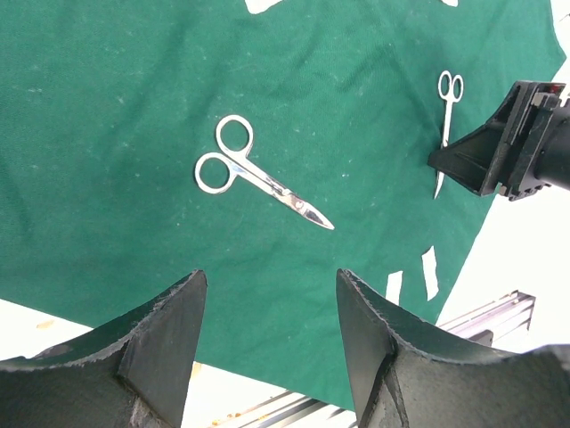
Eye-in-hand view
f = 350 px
camera range to point [118, 194]: 19.6cm
point [443, 123] z distance from camera: 37.6cm
lens-to-point [311, 272] distance: 30.0cm
sensor-to-point [104, 350] distance: 7.0cm
Distance (point [104, 350], point [65, 130]): 14.8cm
3D dist point [529, 89] to point [118, 194]: 30.4cm
range delta point [529, 89] minus point [65, 130]: 9.2cm
point [322, 300] depth estimate: 31.6cm
